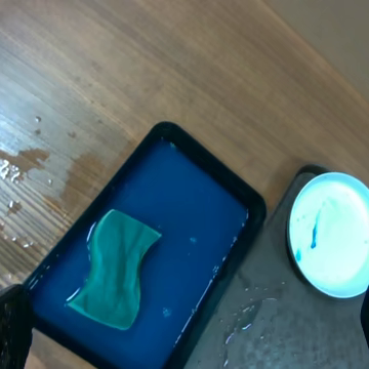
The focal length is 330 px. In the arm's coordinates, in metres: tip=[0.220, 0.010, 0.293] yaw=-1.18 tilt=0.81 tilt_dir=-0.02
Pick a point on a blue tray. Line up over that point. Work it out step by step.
Blue tray: at (166, 236)
Going straight down, the gripper lands at: (90, 283)
Error right in the picture ≈ 0.086 m
Error up in the picture ≈ 0.057 m
Picture right, in the arm's axes = (cos(yaw), sin(yaw)) = (cos(-1.18), sin(-1.18)) = (0.381, -0.925)
Picture up, in the arm's axes = (-sin(yaw), cos(yaw)) = (0.925, 0.381)
Move = error right × picture right + error up × picture up = 0.086 × (0.381, -0.925) + 0.057 × (0.925, 0.381) = (0.085, -0.058) m
Goal = tip + move = (0.220, 0.010) + (0.085, -0.058) = (0.305, -0.048) m
Distance to move = √(0.085² + (-0.058)²) = 0.103 m
Lined up before moving (within 0.02 m)? 0.103 ≥ 0.02, so no
